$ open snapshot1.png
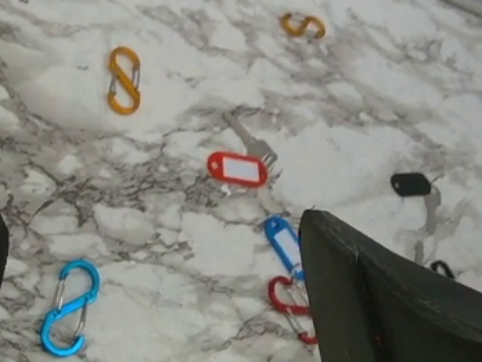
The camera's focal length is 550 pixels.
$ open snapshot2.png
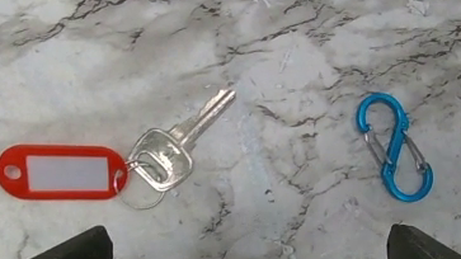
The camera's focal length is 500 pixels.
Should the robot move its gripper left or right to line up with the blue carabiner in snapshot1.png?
Left

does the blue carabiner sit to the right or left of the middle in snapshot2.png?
Right

